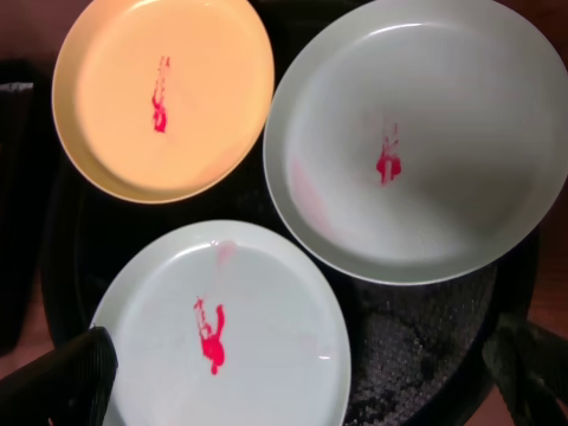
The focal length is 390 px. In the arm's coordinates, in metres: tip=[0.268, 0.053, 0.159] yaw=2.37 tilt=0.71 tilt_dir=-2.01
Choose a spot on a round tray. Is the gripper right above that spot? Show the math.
Round tray: at (420, 327)
Where the gripper would land: (361, 322)
Gap right in the image ~ 0.037 m
Gap up in the image ~ -0.002 m
Image right, in the arm's axes = (cos(yaw), sin(yaw)) = (cos(2.37), sin(2.37)) = (-0.717, 0.697)
Image up, in the arm's axes = (-sin(yaw), cos(yaw)) = (-0.697, -0.717)
Move = gap right * image right + gap up * image up = 0.037 * (-0.717, 0.697) + (-0.002) * (-0.697, -0.717) = (-0.025, 0.027) m
Goal = tip + move = (0.268, 0.053) + (-0.025, 0.027) = (0.243, 0.080) m
Length of the move = sqrt((-0.025)**2 + 0.027**2) = 0.037 m
Lined up (within 0.02 m)? 0.037 >= 0.02, so no
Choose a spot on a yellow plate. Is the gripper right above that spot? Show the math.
Yellow plate: at (166, 70)
Where the gripper would land: (361, 322)
Gap right in the image ~ -0.148 m
Gap up in the image ~ 0.195 m
Image right, in the arm's axes = (cos(yaw), sin(yaw)) = (cos(2.37), sin(2.37)) = (-0.717, 0.697)
Image up, in the arm's axes = (-sin(yaw), cos(yaw)) = (-0.697, -0.717)
Move = gap right * image right + gap up * image up = -0.148 * (-0.717, 0.697) + 0.195 * (-0.697, -0.717) = (-0.030, -0.243) m
Goal = tip + move = (0.268, 0.053) + (-0.030, -0.243) = (0.238, -0.190) m
Length of the move = sqrt((-0.030)**2 + (-0.243)**2) = 0.245 m
Lined up (within 0.02 m)? 0.245 >= 0.02, so no
